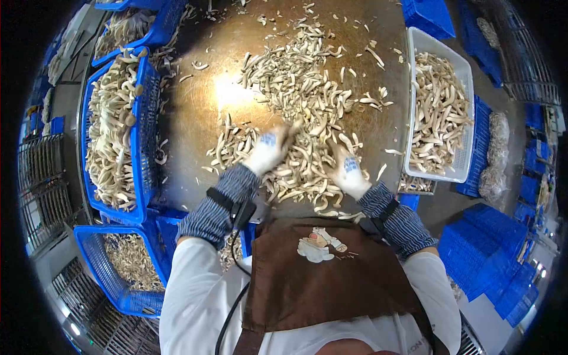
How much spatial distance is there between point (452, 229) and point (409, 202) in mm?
923

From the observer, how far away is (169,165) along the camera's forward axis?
0.545 meters

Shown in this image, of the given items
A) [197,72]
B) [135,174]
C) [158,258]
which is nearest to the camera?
[135,174]

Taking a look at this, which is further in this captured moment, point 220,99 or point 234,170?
point 220,99

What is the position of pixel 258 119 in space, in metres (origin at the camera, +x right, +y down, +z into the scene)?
(-0.105, -0.172, 0.515)

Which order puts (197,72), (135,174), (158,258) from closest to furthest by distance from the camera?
(135,174) < (197,72) < (158,258)

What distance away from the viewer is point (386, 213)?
39.1cm

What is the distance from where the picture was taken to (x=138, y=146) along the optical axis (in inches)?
14.96

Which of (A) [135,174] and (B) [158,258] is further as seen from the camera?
(B) [158,258]

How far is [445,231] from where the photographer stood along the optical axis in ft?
4.539

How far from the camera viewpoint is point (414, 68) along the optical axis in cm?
44.8

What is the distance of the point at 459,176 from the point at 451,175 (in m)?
0.040

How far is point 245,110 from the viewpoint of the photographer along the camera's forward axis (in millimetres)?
508

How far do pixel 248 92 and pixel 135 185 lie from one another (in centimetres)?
45.1

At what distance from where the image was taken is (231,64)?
470mm

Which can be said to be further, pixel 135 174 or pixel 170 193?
pixel 170 193

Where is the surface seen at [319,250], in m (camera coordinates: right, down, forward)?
(0.050, 0.146, 0.337)

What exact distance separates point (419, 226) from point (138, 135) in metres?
0.798

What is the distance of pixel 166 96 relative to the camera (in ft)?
1.582

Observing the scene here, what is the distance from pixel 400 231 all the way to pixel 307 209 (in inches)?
11.90

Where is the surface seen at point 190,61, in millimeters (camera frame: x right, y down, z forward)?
(-358, -403, 456)

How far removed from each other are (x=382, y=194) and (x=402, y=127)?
0.286 m

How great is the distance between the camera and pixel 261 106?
508mm
